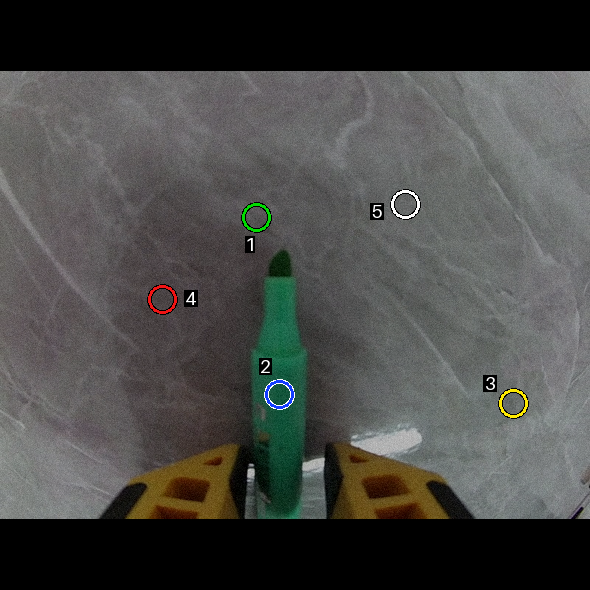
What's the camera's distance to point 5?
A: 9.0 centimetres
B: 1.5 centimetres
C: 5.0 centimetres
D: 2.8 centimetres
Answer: A
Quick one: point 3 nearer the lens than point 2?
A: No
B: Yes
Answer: A
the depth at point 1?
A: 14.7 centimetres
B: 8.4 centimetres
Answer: B
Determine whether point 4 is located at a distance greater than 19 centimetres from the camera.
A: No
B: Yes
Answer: A
